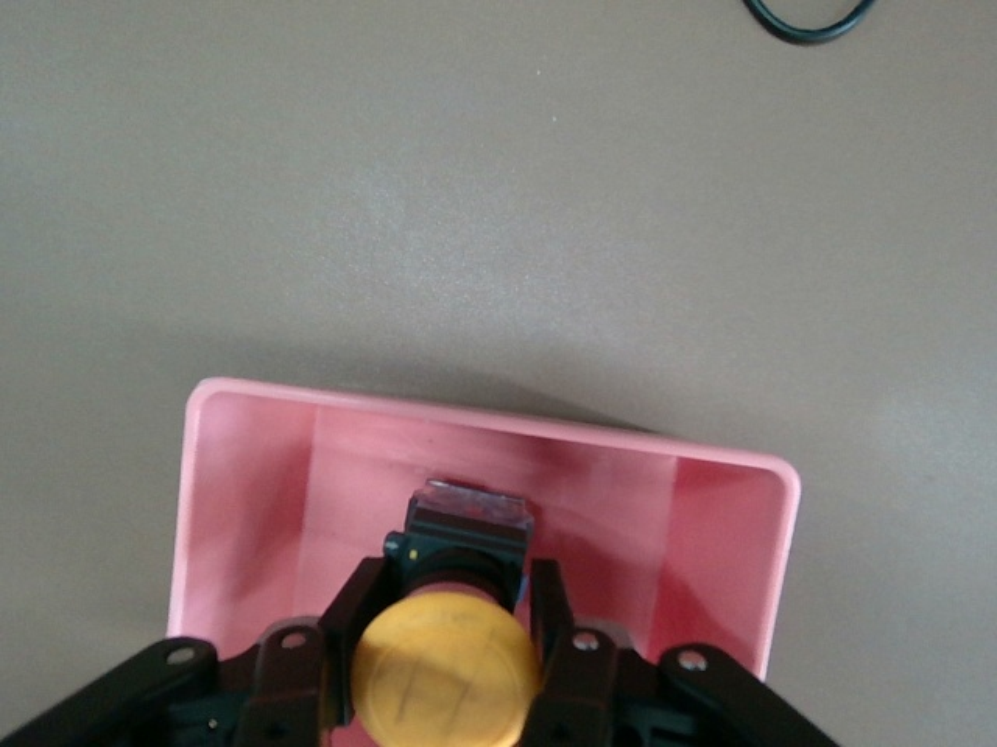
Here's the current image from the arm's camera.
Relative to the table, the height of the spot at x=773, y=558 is 2.7 inches.
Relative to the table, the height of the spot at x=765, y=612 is 2.7 inches.
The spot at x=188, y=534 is 2.8 inches above the table.
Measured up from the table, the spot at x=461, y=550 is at 2.2 inches.
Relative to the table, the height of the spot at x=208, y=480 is 2.6 inches.
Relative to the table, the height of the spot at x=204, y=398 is 2.9 inches.
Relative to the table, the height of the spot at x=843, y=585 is 0.0 inches.
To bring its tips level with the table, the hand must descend 1.9 inches.
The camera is 8.2 inches above the table.
